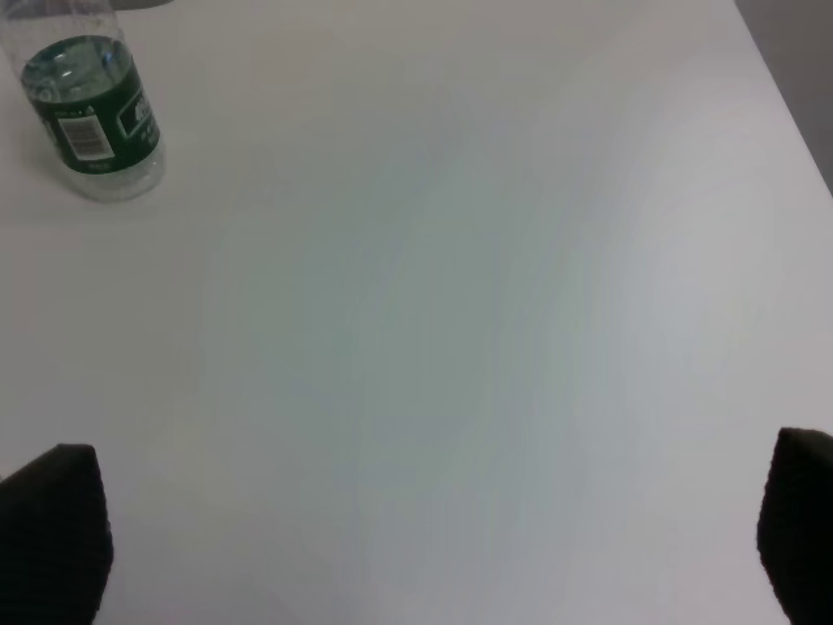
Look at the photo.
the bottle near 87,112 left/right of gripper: Left
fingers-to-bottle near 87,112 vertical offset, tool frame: Up: 1.6 cm
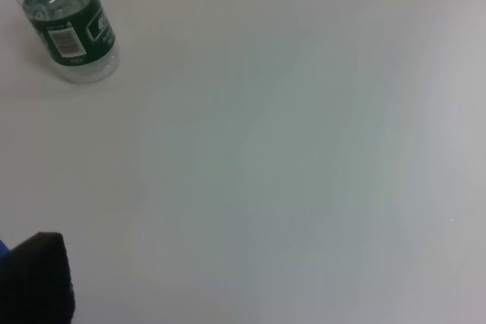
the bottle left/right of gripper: Left
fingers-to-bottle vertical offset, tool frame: Up: 0.7 cm
